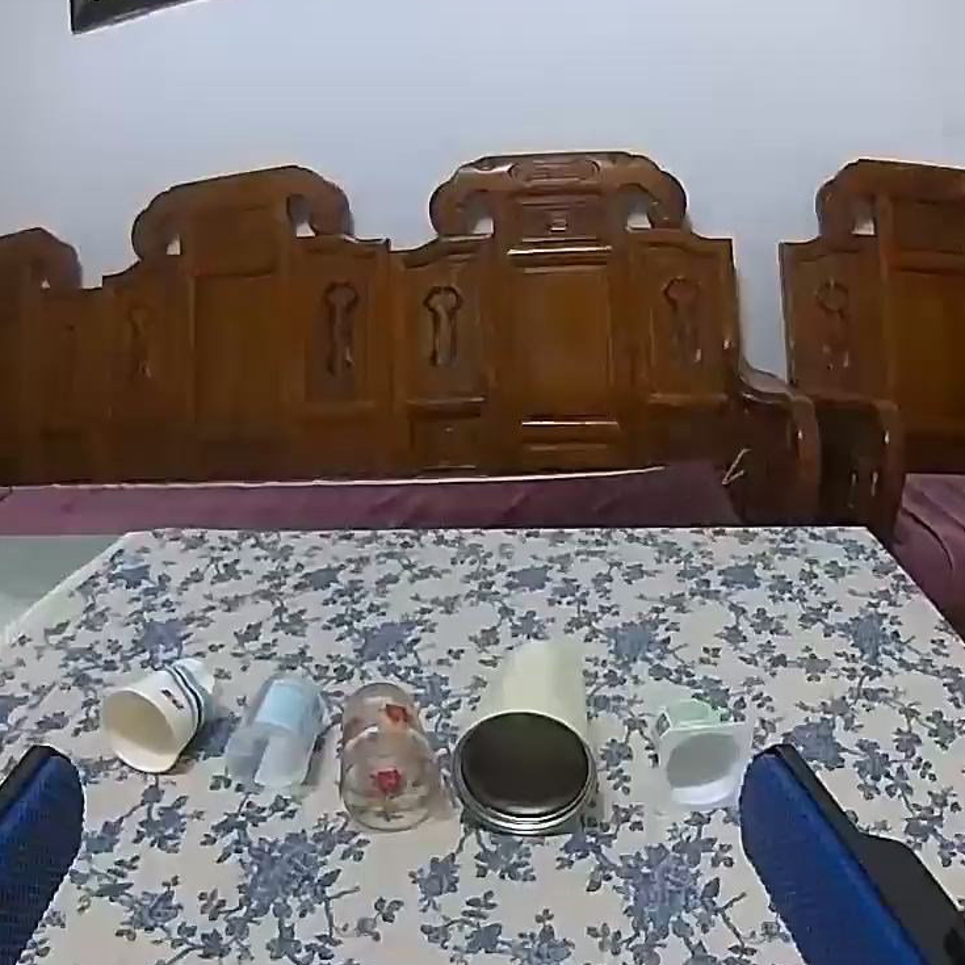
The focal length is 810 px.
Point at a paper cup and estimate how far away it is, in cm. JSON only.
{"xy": [151, 721], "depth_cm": 56.7}
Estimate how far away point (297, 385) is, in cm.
170.9
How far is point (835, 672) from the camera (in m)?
0.62
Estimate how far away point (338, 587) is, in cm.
88.2
